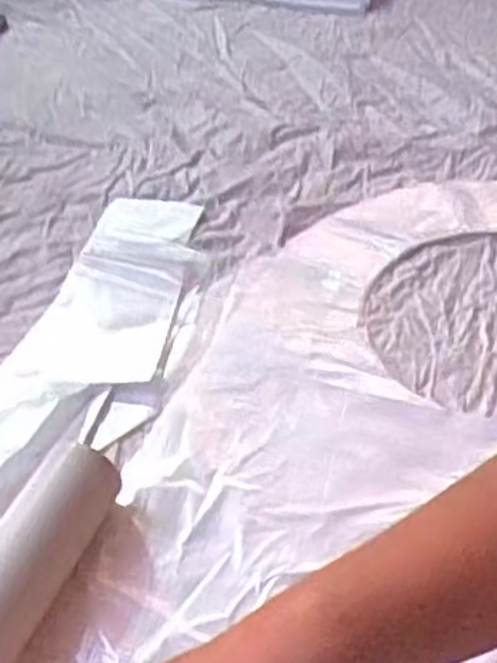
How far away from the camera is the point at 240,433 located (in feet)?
1.550

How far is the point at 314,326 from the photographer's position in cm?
53.7

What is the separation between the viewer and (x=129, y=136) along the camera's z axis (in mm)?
745

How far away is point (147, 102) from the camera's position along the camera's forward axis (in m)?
0.780

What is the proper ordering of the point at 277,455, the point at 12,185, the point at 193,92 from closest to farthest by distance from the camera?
1. the point at 277,455
2. the point at 12,185
3. the point at 193,92

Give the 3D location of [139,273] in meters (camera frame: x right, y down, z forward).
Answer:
(-0.069, -0.035, 0.572)

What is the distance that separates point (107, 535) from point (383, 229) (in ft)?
0.969

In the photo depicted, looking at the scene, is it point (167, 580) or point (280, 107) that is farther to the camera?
point (280, 107)

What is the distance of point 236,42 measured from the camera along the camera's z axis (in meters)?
0.874

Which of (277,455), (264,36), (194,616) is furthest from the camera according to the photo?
(264,36)

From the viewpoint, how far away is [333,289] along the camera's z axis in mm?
562

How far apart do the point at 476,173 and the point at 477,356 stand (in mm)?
193

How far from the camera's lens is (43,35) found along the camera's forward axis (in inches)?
36.17

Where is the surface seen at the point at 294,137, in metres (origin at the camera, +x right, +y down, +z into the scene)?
(0.037, -0.147, 0.716)

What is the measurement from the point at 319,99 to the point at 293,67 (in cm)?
6.5

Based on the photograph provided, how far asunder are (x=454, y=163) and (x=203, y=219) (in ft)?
0.619

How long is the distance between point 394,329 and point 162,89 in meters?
0.367

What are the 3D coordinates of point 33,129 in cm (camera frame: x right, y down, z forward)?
(-17.6, -16.3, 76.8)

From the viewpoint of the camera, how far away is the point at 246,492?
1.444ft

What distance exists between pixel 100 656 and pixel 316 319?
250 mm

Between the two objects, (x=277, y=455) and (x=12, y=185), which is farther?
(x=12, y=185)

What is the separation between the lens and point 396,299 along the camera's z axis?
1.813 ft
